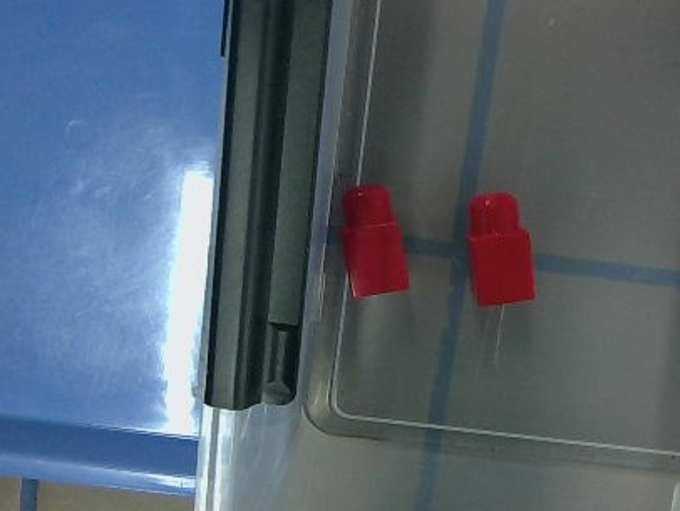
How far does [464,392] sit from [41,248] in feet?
0.850

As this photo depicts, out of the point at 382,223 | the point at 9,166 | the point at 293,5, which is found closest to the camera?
the point at 293,5

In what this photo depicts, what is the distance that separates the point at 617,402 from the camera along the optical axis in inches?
17.88

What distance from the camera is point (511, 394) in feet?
1.494

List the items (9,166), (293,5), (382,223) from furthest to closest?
1. (9,166)
2. (382,223)
3. (293,5)

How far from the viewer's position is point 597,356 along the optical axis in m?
0.450

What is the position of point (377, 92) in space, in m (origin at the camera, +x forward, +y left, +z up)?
(0.432, -0.021, 0.090)

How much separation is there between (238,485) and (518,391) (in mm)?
217

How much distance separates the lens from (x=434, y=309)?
0.449 meters

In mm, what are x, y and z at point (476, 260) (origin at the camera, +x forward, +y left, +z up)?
(405, -72, -3)

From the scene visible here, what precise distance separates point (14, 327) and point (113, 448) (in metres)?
0.091

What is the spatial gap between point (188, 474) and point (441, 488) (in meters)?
0.150

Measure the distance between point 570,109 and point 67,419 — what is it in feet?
1.122

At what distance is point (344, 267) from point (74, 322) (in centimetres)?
16.1

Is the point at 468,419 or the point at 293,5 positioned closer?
the point at 293,5

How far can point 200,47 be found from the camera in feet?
1.411

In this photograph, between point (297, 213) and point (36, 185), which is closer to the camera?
point (297, 213)

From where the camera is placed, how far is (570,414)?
0.456 m

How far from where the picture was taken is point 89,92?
435 mm

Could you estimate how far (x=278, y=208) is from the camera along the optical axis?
0.894ft

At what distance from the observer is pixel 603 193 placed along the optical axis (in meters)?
0.436

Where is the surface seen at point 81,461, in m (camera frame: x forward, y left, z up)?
(0.446, 0.148, -0.118)

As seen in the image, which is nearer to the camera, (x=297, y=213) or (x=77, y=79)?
(x=297, y=213)
